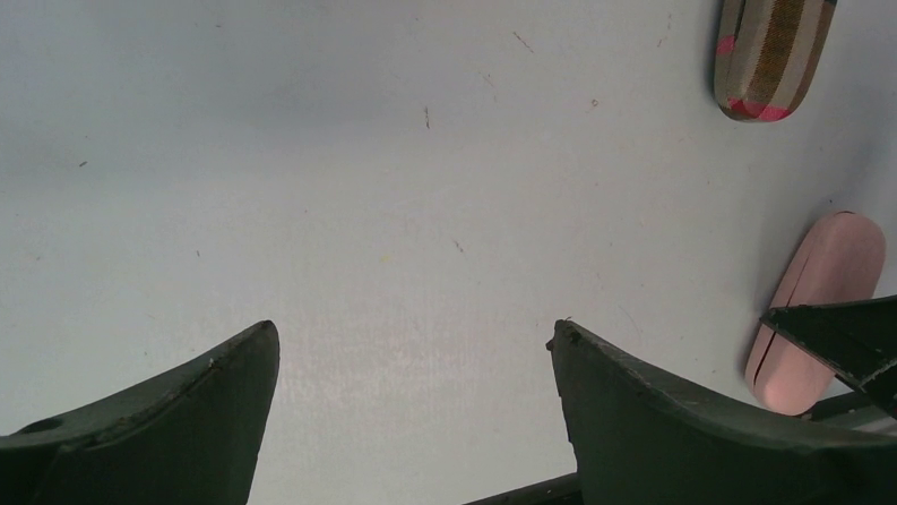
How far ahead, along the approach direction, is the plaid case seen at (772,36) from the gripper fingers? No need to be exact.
Looks like 8 inches.

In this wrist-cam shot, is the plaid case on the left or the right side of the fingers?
That's right.

